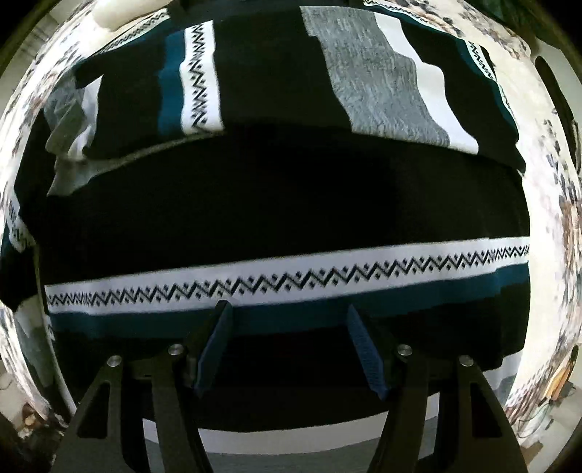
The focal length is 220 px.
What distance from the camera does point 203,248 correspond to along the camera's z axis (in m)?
0.114

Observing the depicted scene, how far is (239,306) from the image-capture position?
0.115m

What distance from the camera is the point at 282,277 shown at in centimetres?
11.6

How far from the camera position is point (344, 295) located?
117 mm

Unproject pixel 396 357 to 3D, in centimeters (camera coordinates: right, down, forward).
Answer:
(3.8, 3.9, 6.5)

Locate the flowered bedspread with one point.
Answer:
(546, 203)

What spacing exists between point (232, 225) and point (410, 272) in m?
0.104

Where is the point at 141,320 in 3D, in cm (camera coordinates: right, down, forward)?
(-9.3, 4.7, 11.4)

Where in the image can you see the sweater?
(276, 203)

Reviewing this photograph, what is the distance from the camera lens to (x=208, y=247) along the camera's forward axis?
0.374 feet

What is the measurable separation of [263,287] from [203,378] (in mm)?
60

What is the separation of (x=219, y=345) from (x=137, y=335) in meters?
0.068

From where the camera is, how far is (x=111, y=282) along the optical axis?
11.2 centimetres

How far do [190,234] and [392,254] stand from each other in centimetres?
11.2

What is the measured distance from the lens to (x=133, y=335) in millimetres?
110

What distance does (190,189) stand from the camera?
112mm
